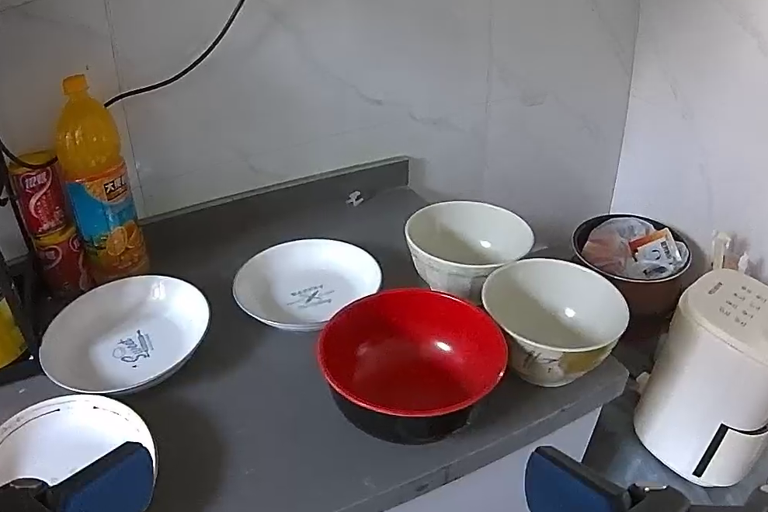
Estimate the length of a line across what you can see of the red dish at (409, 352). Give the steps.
Real span ≈ 16.9 cm
Opposite edges: (317, 353), (507, 353)
Span in the image = 507 - 317 = 190 px
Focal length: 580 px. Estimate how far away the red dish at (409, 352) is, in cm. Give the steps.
Distance from the camera = focal length × real span / span in the image = 580 × 16.9 / 190 = 51.6 cm
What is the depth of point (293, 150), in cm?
83.1
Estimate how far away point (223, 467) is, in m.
0.51
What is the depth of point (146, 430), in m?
0.50
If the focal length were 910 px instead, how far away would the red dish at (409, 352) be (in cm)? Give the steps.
Distance from the camera = focal length × real span / span in the image = 910 × 16.9 / 190 = 80.9 cm
